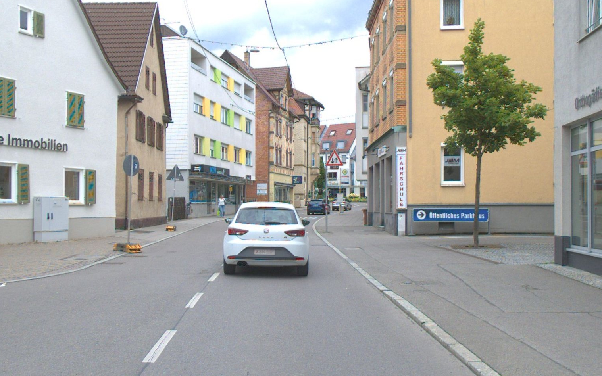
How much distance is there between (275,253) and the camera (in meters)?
12.0

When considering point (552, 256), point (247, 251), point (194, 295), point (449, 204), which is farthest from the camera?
point (449, 204)

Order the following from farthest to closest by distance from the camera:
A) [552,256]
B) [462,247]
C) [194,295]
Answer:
[462,247]
[552,256]
[194,295]

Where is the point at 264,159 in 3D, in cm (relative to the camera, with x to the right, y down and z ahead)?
(-413, -304, 7233)

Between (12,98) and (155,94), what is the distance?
1519 centimetres

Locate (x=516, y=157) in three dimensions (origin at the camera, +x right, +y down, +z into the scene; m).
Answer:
(8.86, -1.21, 26.68)

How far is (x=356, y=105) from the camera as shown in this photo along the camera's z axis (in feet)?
138

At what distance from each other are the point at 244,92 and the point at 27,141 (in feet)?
138

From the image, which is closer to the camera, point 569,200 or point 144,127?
point 569,200

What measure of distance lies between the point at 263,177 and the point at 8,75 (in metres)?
53.2

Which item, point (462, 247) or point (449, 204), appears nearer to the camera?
point (462, 247)

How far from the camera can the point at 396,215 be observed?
88.4ft

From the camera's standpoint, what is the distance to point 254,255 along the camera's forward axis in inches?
462

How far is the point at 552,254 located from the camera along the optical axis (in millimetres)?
16741

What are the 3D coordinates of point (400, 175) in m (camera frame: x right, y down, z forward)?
(4.14, -0.49, 26.97)

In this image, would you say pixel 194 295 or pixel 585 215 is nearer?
pixel 194 295

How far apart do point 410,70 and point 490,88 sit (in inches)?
315

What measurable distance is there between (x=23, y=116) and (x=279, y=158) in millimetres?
55060

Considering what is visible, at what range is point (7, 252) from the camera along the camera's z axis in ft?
56.1

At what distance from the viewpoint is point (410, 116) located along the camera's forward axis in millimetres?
27086

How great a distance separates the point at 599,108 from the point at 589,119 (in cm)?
98

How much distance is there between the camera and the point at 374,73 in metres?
34.8

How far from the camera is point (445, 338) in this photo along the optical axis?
23.7 ft
